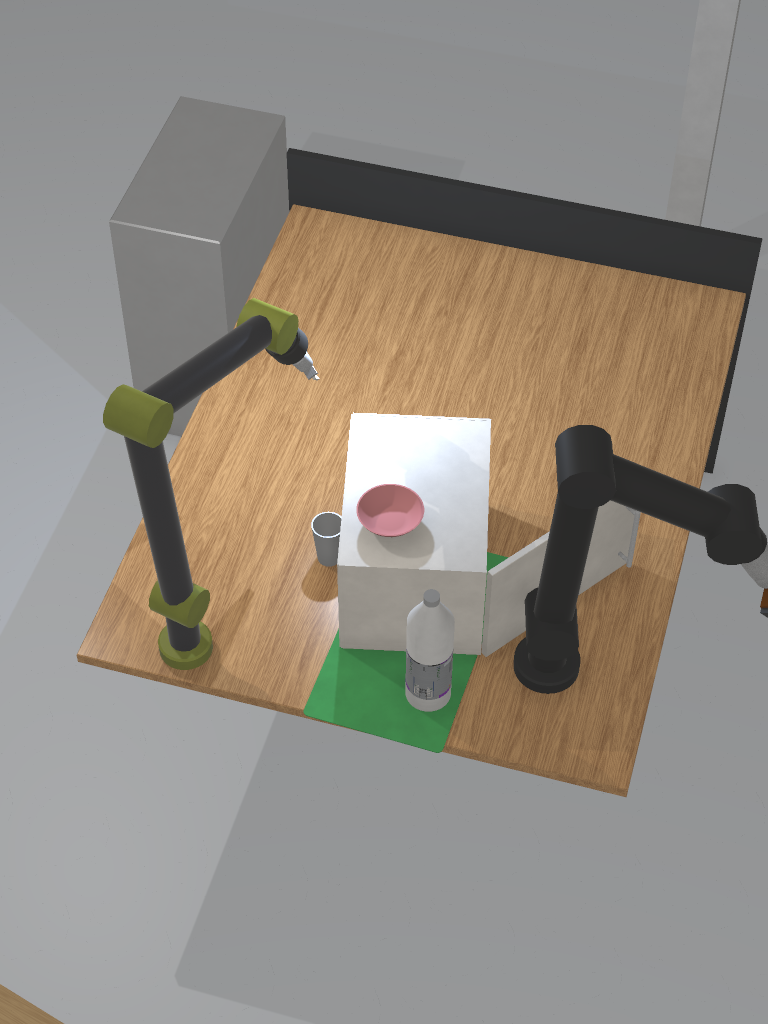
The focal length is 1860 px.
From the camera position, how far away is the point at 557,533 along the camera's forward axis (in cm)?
328.3

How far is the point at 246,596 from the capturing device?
3.751 m

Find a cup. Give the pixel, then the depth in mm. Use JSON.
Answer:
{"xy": [327, 537], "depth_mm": 3712}

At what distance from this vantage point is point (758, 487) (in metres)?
4.771

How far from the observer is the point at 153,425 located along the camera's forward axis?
3.056m

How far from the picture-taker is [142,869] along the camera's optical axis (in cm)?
407.3

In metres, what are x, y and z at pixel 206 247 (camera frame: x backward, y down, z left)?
(-4.314, -0.612, 0.411)

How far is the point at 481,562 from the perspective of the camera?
3.469m

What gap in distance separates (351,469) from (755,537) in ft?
2.653

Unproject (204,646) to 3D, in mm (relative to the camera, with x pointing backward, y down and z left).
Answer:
(-3630, 262, 349)

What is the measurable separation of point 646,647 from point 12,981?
1498mm

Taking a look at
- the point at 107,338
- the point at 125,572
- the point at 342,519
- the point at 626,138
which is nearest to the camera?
the point at 342,519

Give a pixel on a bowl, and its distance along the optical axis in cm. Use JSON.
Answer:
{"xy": [390, 510], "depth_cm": 354.3}

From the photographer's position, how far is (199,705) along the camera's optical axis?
434.5 cm

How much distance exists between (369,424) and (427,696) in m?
0.556

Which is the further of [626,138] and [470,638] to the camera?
[626,138]

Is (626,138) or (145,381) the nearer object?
(145,381)

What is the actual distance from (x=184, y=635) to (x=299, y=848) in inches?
29.65

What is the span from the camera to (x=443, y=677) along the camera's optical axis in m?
3.500
